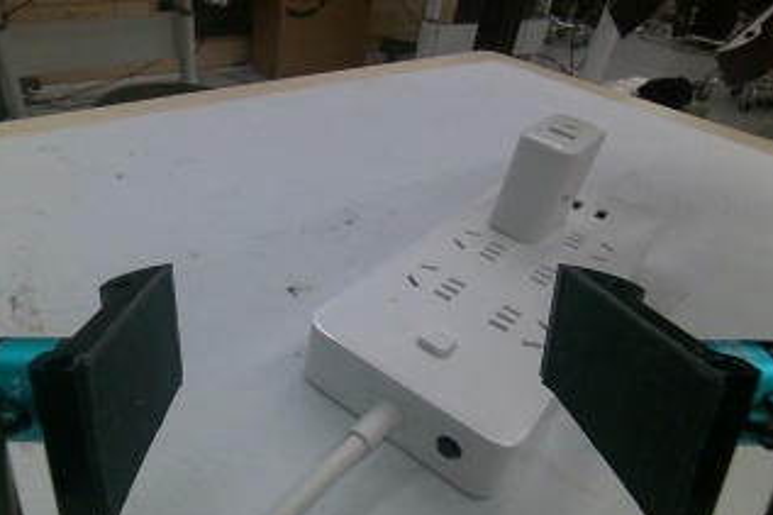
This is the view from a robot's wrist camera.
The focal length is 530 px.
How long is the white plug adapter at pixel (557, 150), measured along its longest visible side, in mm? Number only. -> 62
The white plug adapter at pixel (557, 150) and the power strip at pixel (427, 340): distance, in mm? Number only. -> 110
